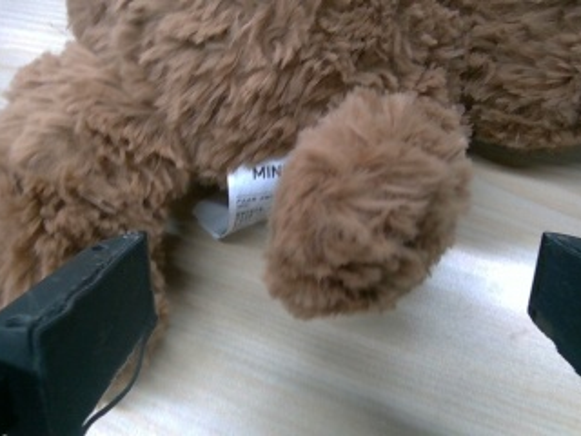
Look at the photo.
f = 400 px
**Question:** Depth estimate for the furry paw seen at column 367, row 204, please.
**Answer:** about 0.089m

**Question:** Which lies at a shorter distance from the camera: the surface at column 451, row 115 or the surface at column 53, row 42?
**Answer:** the surface at column 451, row 115

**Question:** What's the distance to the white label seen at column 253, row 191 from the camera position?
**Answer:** about 0.156m

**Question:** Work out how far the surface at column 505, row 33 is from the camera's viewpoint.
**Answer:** about 0.136m

